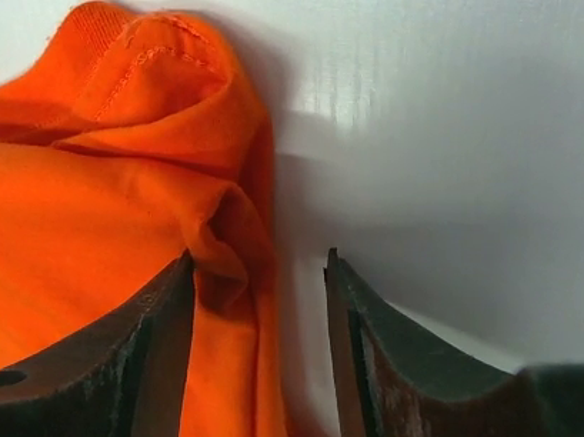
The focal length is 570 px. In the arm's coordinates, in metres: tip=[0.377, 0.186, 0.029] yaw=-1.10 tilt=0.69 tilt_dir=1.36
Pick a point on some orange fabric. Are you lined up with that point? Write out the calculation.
Orange fabric: pixel (16, 207)
Going straight down, the gripper lands at: (279, 252)
Error right in the image: about -0.089 m
Error up in the image: about 0.000 m
Image right, in the arm's axes = (cos(yaw), sin(yaw)) = (cos(-1.10), sin(-1.10)) = (0.454, -0.891)
Image up, in the arm's axes = (-sin(yaw), cos(yaw)) = (0.891, 0.454)
Move = error right * image right + error up * image up = -0.089 * (0.454, -0.891) + 0.000 * (0.891, 0.454) = (-0.040, 0.079) m
Target = tip + move = (0.377, 0.186) + (-0.040, 0.079) = (0.337, 0.265) m
Distance to move = sqrt((-0.040)^2 + 0.079^2) = 0.089 m
Lined up (within 0.02 m)? 0.089 >= 0.02, so no
